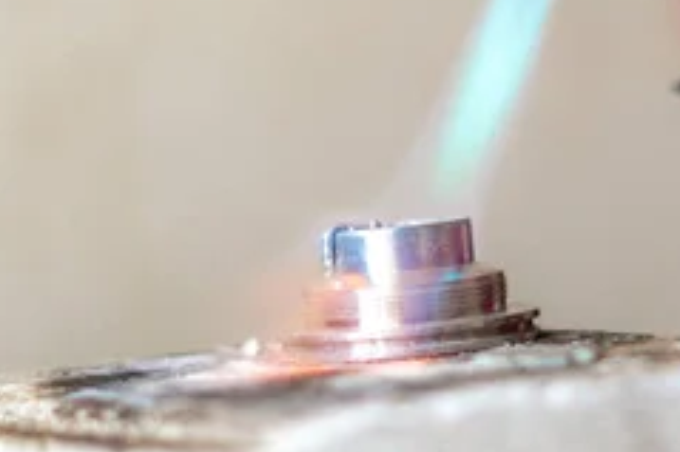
Prompt: Is it the case that the metal ring being soldered at <399, 299> is closer to the camera than the point at <553, 191>?
Response: Yes

Prompt: Identify whichever of the point at <334, 302> and the point at <15, 100> lies farther from the camera.
Response: The point at <15, 100>

Prompt: For the log: distance between the point at <590, 66> and the point at <15, 100>?
Response: Around 20.4 cm

Prompt: Say the depth of the point at <590, 66>.
Response: Around 77.0 cm

Prompt: How much is the distance from the metal ring being soldered at <399, 299> to the point at <334, 302>?
Response: Around 1.2 cm

